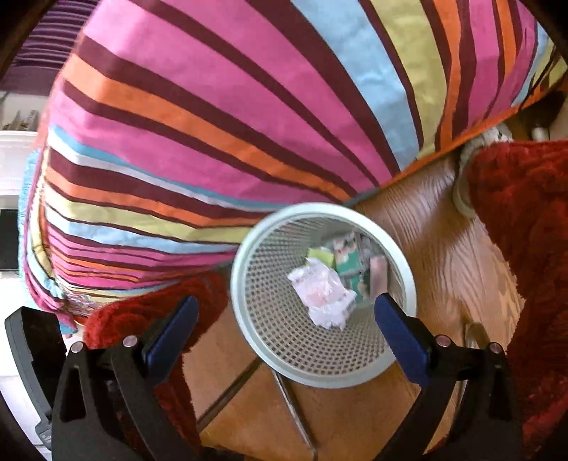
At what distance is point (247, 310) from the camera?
323 mm

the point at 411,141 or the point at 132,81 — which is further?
the point at 411,141

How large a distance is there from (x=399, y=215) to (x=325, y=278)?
205 mm

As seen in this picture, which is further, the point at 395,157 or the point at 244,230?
the point at 244,230

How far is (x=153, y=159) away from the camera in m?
0.121

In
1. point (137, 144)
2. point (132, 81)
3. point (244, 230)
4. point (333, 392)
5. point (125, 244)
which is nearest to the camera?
point (132, 81)

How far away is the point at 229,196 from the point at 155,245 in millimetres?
125

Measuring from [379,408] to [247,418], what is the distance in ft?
1.760

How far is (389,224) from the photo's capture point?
16.37 inches

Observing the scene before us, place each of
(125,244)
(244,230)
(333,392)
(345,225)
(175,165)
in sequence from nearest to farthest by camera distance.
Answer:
1. (175,165)
2. (125,244)
3. (244,230)
4. (345,225)
5. (333,392)

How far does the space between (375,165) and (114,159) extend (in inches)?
9.62

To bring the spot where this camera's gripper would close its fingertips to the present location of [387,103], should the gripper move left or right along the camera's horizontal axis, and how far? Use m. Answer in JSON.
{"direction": "right", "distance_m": 0.073}

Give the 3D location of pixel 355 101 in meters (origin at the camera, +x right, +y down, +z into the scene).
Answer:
(0.046, -0.091, 0.124)

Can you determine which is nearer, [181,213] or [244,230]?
[181,213]

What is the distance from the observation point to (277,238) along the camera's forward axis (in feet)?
1.076

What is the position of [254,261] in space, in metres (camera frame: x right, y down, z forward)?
(-0.051, 0.043, 0.328)

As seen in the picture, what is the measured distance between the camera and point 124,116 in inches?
3.25

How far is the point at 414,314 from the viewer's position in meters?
0.198

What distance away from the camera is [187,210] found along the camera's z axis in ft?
0.634

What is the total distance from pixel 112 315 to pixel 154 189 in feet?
0.741

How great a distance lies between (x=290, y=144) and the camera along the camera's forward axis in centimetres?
15.2

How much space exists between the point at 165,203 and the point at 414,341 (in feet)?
0.663

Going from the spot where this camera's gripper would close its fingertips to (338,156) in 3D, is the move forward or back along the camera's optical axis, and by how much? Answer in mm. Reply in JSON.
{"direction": "forward", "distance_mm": 54}

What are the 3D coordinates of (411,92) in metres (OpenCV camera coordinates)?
(0.092, -0.106, 0.118)

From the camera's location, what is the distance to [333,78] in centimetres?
10.4

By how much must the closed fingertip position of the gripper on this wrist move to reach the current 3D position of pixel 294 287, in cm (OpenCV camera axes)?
(1.1, 6.4, 26.7)

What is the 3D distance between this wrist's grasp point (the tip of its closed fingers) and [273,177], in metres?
0.104
